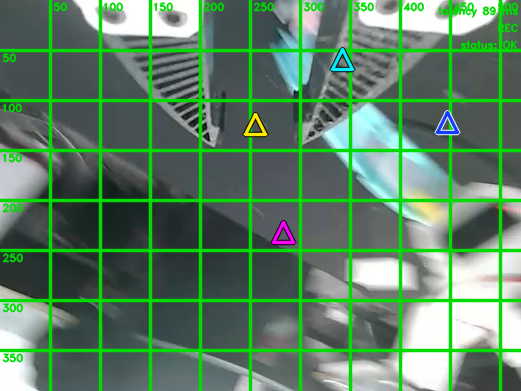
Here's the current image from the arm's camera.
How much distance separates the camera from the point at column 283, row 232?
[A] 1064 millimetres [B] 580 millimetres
B
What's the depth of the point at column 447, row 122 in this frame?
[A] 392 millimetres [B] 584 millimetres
A
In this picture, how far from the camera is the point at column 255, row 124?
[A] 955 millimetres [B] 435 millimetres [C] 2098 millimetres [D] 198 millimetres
B
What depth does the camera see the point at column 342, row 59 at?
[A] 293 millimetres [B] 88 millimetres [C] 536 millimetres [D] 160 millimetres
B
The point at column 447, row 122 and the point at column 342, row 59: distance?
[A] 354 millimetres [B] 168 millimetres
A
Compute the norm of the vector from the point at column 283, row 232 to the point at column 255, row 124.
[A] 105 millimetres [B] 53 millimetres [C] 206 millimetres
C
